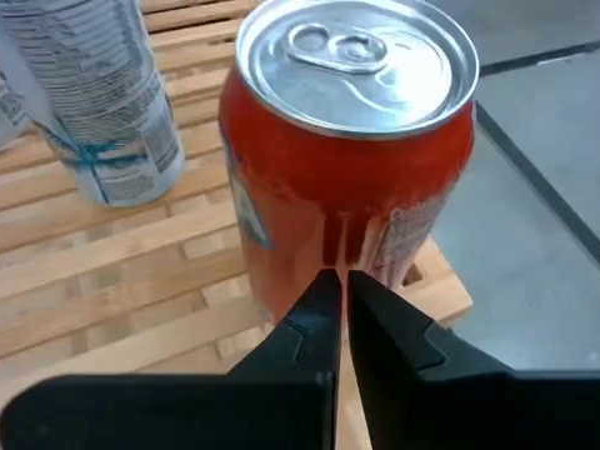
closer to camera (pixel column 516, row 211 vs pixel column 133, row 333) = Pixel column 133, row 333.
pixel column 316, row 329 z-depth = 0.072 meters.
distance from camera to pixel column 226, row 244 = 0.204 meters.
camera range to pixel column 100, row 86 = 0.150 meters.
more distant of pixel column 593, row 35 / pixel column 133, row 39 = Pixel column 593, row 35.
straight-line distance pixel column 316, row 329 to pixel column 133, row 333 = 0.135 meters.
